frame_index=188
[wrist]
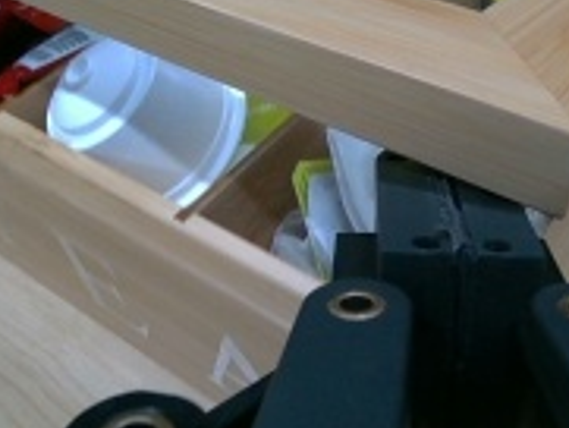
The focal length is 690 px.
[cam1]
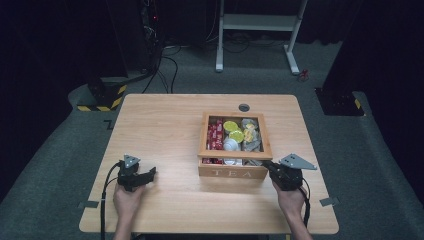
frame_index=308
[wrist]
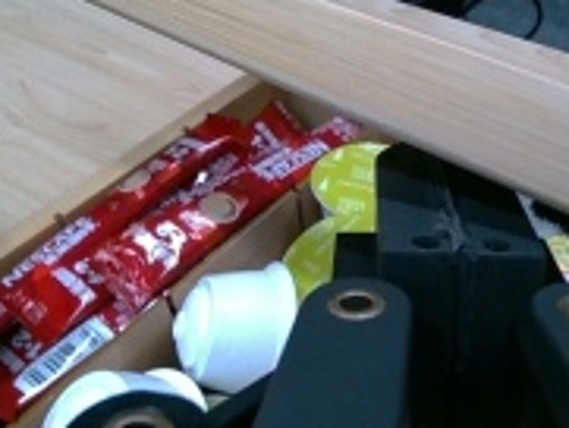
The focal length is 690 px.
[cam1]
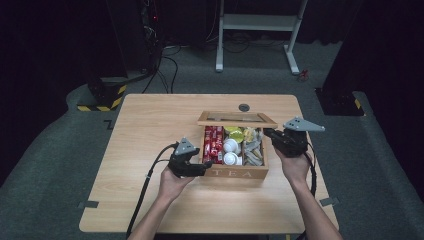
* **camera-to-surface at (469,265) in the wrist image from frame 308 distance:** 3.0 in.
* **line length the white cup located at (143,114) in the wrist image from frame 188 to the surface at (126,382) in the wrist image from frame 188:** 3.4 in.
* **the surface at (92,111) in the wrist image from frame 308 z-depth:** 18.7 in.
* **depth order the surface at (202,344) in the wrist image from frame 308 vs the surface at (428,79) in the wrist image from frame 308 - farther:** The surface at (202,344) in the wrist image from frame 308.
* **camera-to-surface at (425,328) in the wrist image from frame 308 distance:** 3.2 in.
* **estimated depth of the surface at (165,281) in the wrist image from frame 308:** 10.2 in.
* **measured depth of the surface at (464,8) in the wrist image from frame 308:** 66.5 in.
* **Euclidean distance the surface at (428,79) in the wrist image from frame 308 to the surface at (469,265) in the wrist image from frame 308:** 1.0 in.
